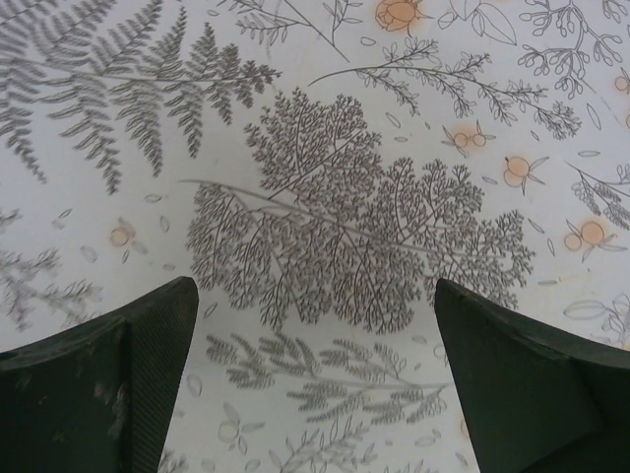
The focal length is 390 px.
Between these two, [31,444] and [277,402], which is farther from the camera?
[277,402]

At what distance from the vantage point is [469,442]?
17.1 centimetres

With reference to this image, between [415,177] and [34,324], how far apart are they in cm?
17.6

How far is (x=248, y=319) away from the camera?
166 millimetres

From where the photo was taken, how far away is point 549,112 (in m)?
0.185

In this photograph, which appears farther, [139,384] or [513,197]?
[513,197]

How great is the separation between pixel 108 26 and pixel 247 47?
0.062m

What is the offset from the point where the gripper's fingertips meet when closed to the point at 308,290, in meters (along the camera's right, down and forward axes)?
(-0.002, 0.004, 0.020)

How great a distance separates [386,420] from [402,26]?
0.594 feet

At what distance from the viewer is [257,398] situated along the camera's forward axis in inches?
6.48

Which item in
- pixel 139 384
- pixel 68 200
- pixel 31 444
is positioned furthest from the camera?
pixel 68 200

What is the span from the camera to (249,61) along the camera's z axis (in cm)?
17.4

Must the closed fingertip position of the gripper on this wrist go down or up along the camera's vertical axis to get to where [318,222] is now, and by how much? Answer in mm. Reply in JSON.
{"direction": "up", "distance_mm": 25}

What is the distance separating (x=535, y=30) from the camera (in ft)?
0.613

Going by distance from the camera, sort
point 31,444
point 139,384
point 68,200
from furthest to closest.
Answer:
1. point 68,200
2. point 139,384
3. point 31,444

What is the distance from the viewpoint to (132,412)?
0.324 ft

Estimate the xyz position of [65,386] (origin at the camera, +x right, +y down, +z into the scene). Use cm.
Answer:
(-4.7, 2.8, 7.3)

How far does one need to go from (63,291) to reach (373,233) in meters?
0.135

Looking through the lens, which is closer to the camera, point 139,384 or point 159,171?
point 139,384

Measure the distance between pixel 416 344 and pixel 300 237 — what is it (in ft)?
0.231

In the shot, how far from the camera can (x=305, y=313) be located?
16.9cm

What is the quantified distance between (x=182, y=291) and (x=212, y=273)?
3.3 cm

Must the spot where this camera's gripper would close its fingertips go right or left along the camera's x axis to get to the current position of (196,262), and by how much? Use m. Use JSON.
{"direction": "left", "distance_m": 0.051}

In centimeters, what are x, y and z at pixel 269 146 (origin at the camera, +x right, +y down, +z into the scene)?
(-1.9, -4.1, 17.2)

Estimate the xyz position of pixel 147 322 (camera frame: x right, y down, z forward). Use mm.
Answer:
(-46, 24, 107)

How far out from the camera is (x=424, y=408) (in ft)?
0.558

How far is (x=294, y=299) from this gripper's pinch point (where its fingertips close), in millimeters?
23
